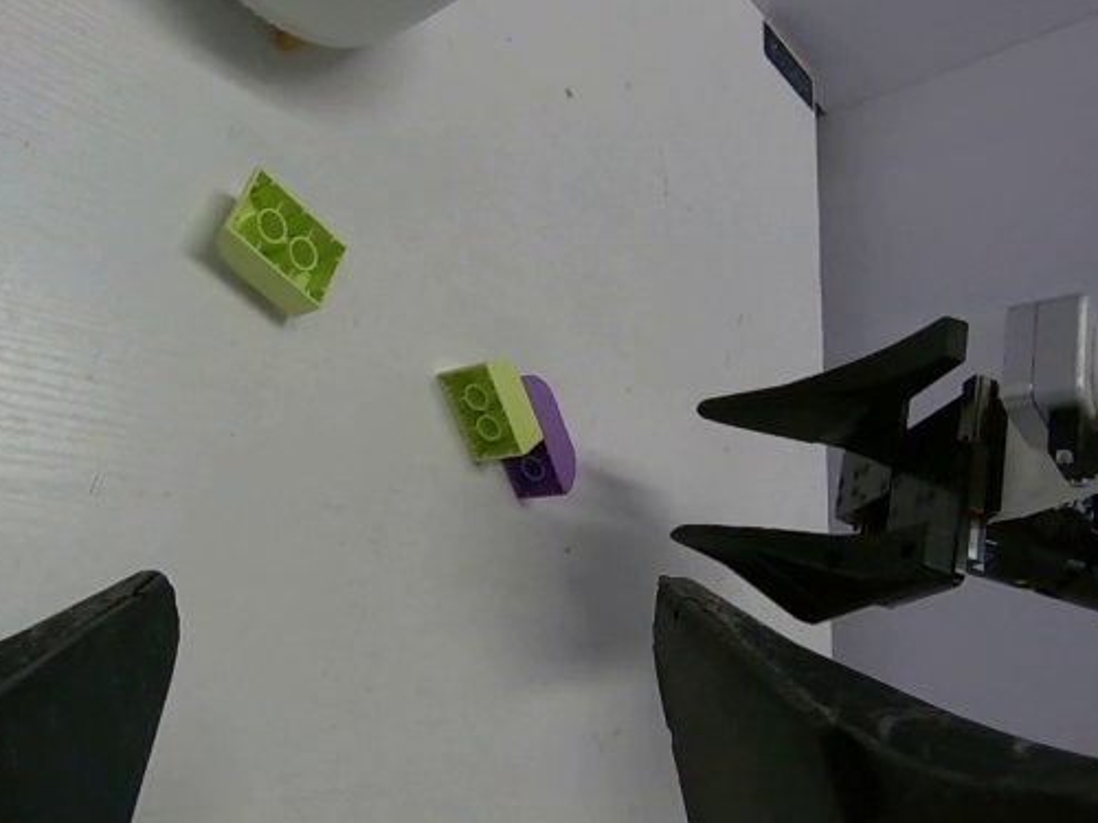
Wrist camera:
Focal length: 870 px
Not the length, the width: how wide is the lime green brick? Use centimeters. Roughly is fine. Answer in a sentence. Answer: Width-wise, the lime green brick comes in at 5 cm.
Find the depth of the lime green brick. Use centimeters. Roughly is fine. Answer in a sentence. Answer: The lime green brick has a depth from the camera of 33 cm.
